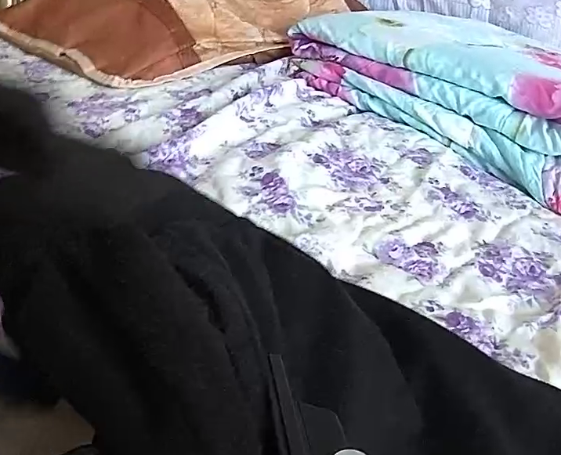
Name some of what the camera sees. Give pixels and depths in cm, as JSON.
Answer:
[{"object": "brown pillow", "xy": [169, 22], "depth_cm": 51.4}, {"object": "black pants", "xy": [413, 395], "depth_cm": 15.5}, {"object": "purple-flowered bedspread", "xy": [374, 193], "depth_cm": 35.3}]

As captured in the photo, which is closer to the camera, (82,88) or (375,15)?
(82,88)

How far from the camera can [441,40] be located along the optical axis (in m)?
0.505

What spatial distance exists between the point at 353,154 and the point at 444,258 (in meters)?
0.139

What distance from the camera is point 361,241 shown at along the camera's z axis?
0.298m

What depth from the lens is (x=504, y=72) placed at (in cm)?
43.5

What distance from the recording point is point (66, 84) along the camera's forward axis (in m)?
0.437

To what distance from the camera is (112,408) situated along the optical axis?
83 mm

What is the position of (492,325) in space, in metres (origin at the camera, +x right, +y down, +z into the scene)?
(0.118, 0.052, 0.245)

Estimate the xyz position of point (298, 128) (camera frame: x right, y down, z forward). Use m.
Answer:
(0.017, -0.089, 0.428)

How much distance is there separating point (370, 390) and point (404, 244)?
0.167 m

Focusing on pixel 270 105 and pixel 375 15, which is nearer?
pixel 270 105

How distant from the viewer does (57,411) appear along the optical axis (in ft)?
0.451

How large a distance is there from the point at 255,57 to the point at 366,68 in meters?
0.144

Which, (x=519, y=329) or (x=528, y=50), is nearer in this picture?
(x=519, y=329)

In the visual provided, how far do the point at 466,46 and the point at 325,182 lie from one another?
0.935 ft

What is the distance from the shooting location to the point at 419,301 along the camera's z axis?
0.251 meters

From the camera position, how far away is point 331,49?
561 millimetres
